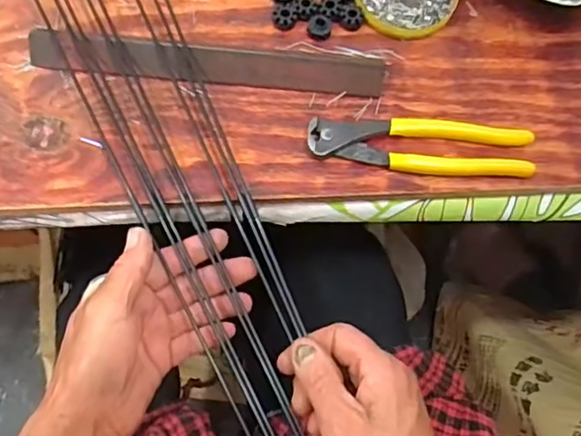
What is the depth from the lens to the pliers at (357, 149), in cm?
42.8
